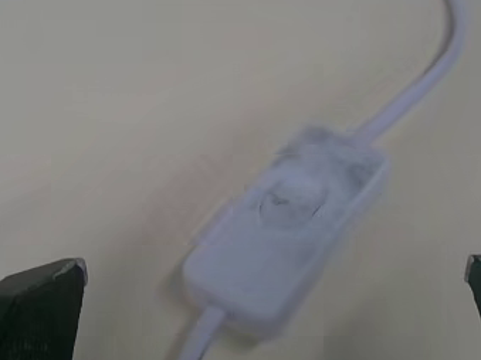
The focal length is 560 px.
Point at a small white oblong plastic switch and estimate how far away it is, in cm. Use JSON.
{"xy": [256, 264], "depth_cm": 12.8}
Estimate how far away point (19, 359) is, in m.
0.07
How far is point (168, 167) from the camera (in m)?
0.15
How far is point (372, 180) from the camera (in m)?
0.14
